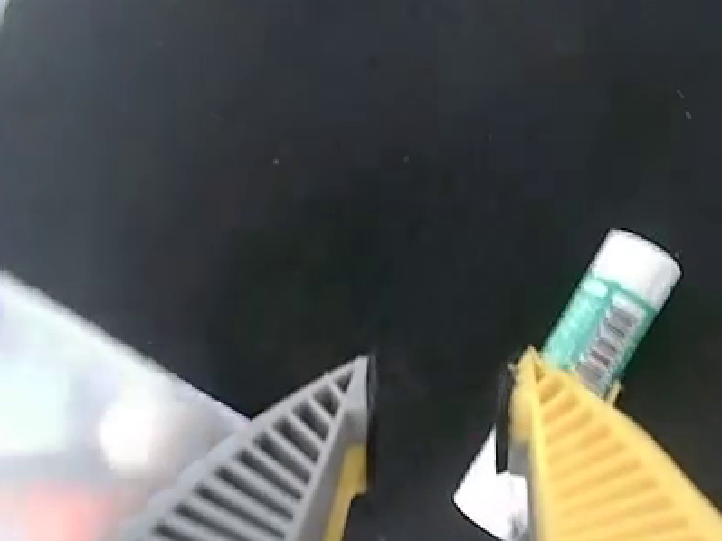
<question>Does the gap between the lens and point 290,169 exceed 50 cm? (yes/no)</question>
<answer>No</answer>
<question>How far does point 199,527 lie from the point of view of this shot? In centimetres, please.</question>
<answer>Roughly 9.6 cm.</answer>
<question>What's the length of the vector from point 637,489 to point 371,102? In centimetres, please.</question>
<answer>It comes to 23.8 cm.</answer>
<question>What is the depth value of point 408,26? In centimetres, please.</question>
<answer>32.0 cm from the camera.</answer>
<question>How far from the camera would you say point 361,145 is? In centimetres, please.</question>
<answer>Looks like 31.1 cm.</answer>
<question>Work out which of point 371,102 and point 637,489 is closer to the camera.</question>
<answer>The nearer one is point 637,489.</answer>
